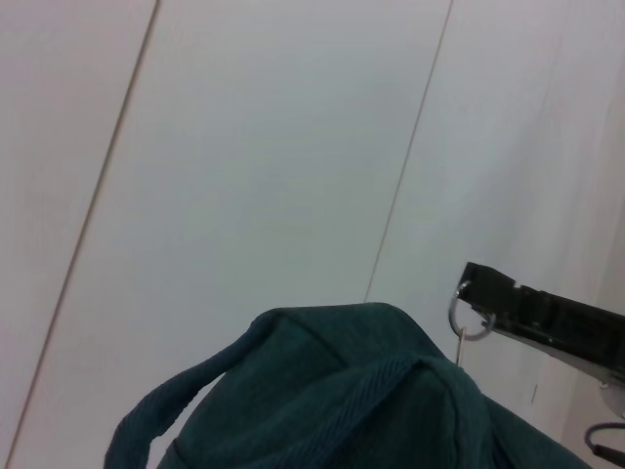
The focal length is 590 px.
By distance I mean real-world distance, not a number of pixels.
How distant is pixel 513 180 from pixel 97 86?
0.731 m

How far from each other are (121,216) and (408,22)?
40.0cm

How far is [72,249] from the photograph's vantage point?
40.7 cm

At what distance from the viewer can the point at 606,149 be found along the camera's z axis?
1.311 meters

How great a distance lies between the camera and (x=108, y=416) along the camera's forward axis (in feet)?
1.503

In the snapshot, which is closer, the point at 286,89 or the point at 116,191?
the point at 116,191

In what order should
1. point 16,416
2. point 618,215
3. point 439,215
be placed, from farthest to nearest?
point 618,215, point 439,215, point 16,416

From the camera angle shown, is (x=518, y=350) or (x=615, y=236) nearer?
(x=518, y=350)

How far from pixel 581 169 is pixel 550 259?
7.79 inches

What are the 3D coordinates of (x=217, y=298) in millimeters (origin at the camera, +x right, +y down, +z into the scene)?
(-77, 53, 518)

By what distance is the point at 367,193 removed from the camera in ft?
2.163

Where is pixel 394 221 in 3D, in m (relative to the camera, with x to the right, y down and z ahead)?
(0.106, -0.019, 0.713)

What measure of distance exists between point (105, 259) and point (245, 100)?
175 mm

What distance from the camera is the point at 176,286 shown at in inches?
18.93

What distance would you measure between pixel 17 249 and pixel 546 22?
86.1 cm

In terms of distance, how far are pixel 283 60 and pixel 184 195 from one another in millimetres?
155

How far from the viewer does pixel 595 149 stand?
1249 mm

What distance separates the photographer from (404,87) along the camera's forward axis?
0.676 m

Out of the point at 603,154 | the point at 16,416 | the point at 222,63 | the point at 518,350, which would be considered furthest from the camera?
the point at 603,154

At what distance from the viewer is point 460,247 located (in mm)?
862

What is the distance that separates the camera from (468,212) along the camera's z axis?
860 millimetres

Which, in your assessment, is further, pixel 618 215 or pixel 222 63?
pixel 618 215

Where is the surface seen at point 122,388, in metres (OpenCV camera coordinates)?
(-0.141, 0.117, 0.462)
